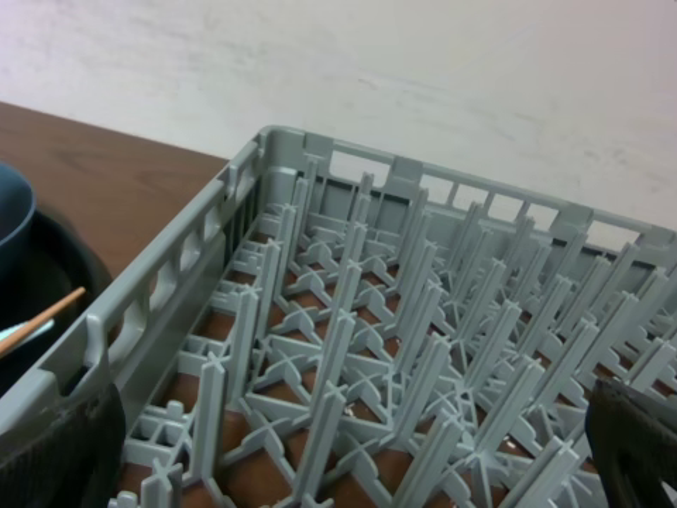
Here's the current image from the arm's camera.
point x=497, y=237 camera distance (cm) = 46
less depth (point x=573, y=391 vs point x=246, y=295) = point x=246, y=295
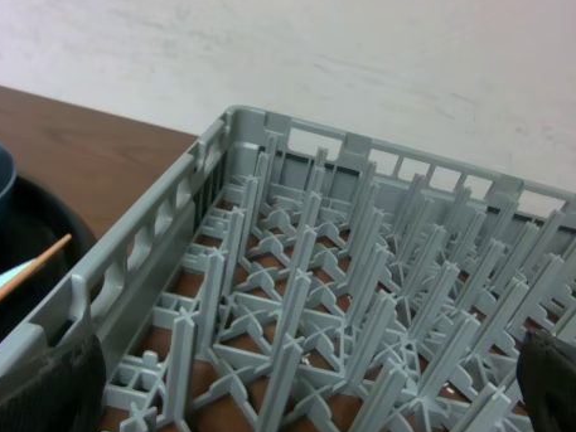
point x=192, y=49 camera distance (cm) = 56
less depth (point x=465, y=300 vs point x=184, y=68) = point x=465, y=300
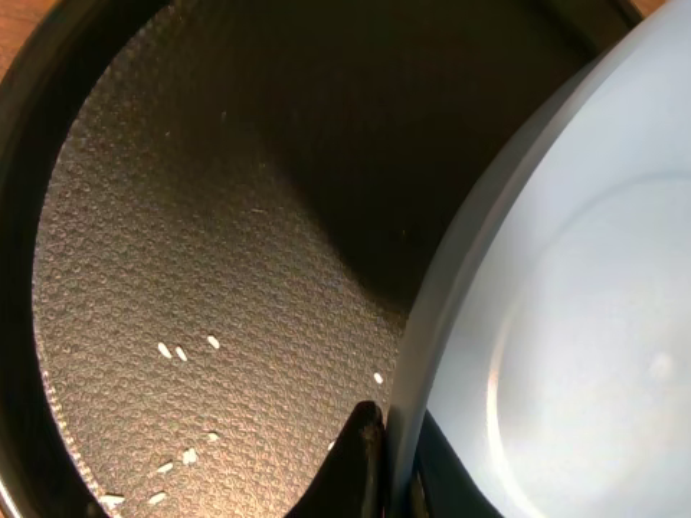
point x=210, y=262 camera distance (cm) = 19
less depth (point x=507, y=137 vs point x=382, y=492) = point x=382, y=492
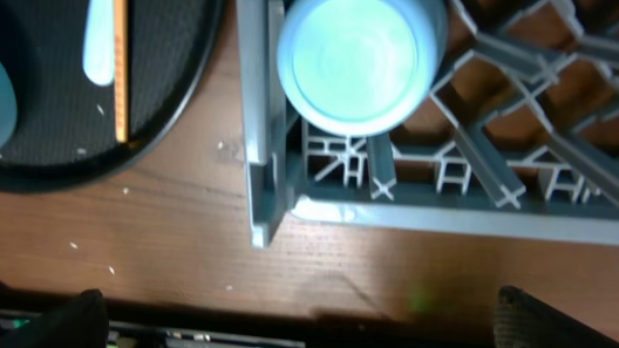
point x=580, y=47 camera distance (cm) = 20
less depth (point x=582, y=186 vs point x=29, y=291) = point x=582, y=186
